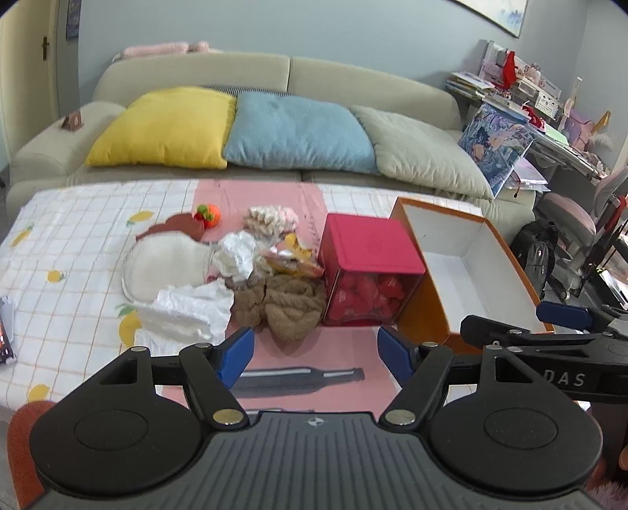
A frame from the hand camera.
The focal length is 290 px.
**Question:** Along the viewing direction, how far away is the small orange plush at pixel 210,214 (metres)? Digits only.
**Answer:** 0.498

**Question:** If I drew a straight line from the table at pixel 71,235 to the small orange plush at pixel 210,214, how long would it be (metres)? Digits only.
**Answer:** 0.314

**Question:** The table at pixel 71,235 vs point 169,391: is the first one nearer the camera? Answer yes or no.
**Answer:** no

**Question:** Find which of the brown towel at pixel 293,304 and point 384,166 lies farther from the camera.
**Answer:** point 384,166

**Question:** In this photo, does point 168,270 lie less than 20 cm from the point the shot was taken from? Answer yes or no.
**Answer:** no

